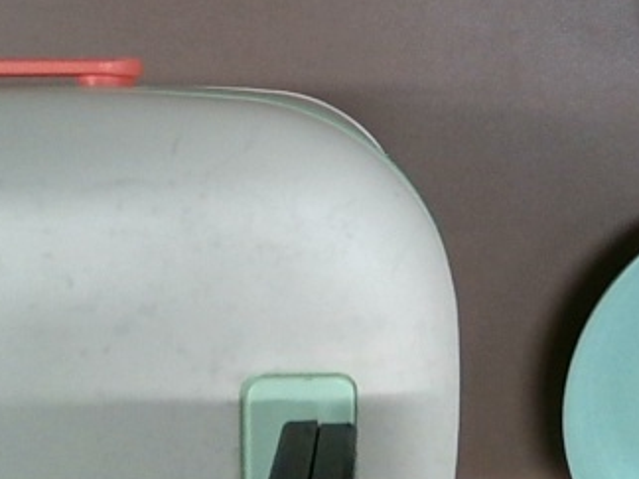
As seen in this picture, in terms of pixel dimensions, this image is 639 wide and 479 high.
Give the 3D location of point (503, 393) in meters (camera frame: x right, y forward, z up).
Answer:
(0.089, 0.367, -0.074)

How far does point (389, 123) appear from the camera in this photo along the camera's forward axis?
0.341 metres

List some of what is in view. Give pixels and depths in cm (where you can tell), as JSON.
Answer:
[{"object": "cooker", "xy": [68, 345], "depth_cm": 16.9}, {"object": "pale green button", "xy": [300, 409]}]

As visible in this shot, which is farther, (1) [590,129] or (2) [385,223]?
(1) [590,129]

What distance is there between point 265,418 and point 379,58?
8.15 inches

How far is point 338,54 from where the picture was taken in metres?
0.335

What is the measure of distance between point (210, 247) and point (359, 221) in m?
0.033

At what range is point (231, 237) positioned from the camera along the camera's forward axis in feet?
0.539

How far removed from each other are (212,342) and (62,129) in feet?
0.191

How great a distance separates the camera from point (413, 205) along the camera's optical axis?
17.8 centimetres

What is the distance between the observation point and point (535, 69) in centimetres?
33.2

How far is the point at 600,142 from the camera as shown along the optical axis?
1.109 feet

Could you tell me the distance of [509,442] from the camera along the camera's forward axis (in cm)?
37.2

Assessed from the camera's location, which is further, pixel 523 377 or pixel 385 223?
pixel 523 377

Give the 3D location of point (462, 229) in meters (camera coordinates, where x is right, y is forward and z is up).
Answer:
(0.067, 0.350, 0.005)

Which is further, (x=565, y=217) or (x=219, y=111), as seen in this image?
(x=565, y=217)

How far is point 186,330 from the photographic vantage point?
0.167 meters

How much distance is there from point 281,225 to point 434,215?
0.639 ft
